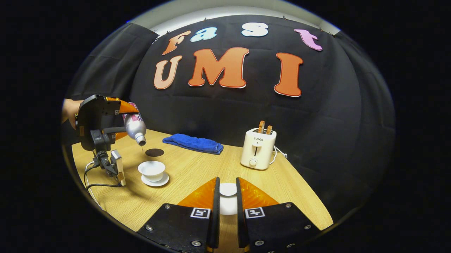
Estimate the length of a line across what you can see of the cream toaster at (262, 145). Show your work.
Physical span: about 12.4 cm
Endpoints: (243, 141), (274, 148)
Apparent span = sqrt((274 - 243)^2 + (148 - 141)^2) = 32 px
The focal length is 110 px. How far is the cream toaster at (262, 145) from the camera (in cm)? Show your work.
Distance from the camera = focal length * physical span / apparent span = 110 * 12.4 / 32 = 42.6 cm
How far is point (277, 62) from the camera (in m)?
0.46
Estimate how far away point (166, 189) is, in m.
0.24
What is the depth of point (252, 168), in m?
0.44
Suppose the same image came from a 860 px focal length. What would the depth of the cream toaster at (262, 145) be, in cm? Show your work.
Distance from the camera = focal length * physical span / apparent span = 860 * 12.4 / 32 = 333.2 cm
